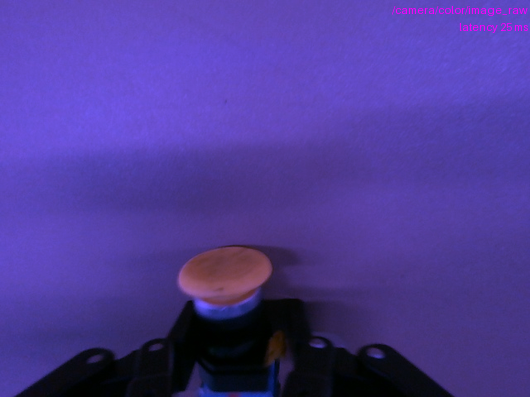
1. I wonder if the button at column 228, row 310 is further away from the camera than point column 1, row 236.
no
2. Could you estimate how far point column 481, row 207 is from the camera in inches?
around 5.1 in
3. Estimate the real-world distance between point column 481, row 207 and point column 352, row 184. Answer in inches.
around 2.1 in
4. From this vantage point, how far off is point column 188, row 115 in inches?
around 5.5 in
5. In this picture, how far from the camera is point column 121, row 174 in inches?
around 5.7 in
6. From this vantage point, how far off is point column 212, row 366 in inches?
around 5.0 in
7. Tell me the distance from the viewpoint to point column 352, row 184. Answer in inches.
around 5.4 in
